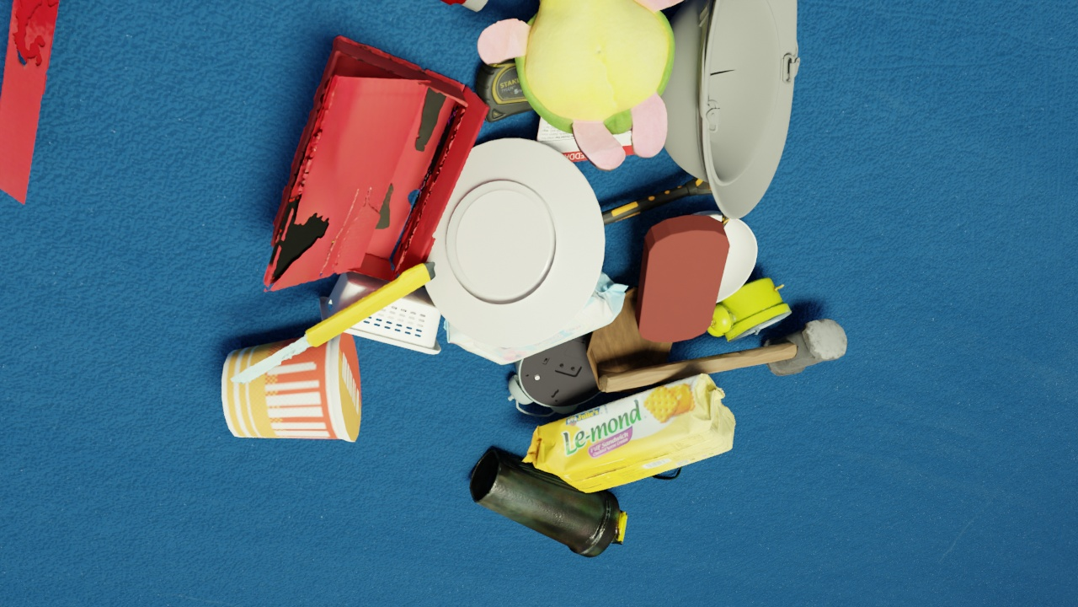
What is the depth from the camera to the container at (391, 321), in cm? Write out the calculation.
Edge pixels: (321, 298), (439, 327)
Physical size across the line of sight ≈ 13.1 cm
Apparent size = √((439 - 321)² + (327 - 298)²) = 122 px
Focal length ≈ 770 px
Distance = focal length × physical size / apparent size = 770 × 13.1 / 122 = 82.7 cm
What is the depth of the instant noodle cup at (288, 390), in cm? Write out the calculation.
Edge pixels: (221, 388), (361, 388)
Physical size across the line of sight ≈ 15.1 cm
Apparent size = 361 - 221 = 140 px
Distance = focal length × physical size / apparent size = 770 × 15.1 / 140 = 83.0 cm
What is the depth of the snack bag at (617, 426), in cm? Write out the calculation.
Edge pixels: (523, 461), (724, 394)
Physical size across the line of sight ≈ 25.7 cm
Apparent size = √((724 - 523)² + (461 - 394)²) = 212 px
Distance = focal length × physical size / apparent size = 770 × 25.7 / 212 = 93.3 cm
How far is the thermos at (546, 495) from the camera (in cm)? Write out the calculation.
Edge pixels: (469, 475), (620, 533)
Physical size across the line of sight ≈ 21.6 cm
Apparent size = √((620 - 469)² + (533 - 475)²) = 162 px
Distance = focal length × physical size / apparent size = 770 × 21.6 / 162 = 102.7 cm
